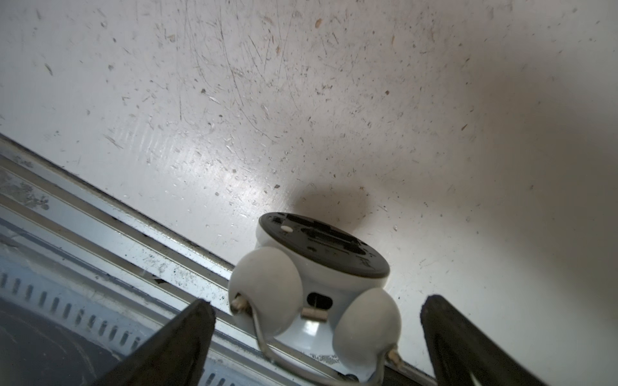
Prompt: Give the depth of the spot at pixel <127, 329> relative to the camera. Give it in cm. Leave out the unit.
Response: 19.9

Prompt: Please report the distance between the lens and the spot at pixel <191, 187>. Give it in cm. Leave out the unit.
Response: 17.9

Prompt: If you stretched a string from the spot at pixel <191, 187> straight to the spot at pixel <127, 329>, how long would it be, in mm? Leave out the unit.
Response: 142

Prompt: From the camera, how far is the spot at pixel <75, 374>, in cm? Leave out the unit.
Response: 20.6

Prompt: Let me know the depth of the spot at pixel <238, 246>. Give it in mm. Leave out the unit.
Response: 190

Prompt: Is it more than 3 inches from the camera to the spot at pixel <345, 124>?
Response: Yes

